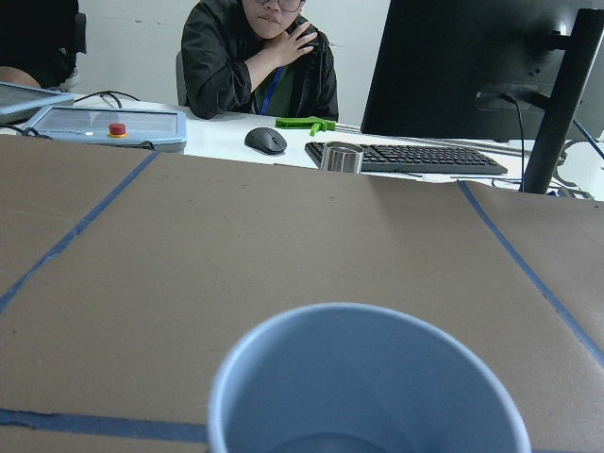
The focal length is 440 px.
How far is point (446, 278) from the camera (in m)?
0.372
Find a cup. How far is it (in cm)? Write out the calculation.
Location: (343, 156)
Opposite edges: (322, 154), (362, 159)
Span in the image = √((362 - 322)² + (159 - 154)²) = 40 px
Real span ≈ 5.5 cm
Depth = focal length × real span / span in the image = 440 × 5.5 / 40 = 60.5 cm
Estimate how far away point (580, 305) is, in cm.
35.9
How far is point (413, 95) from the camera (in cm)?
62.1
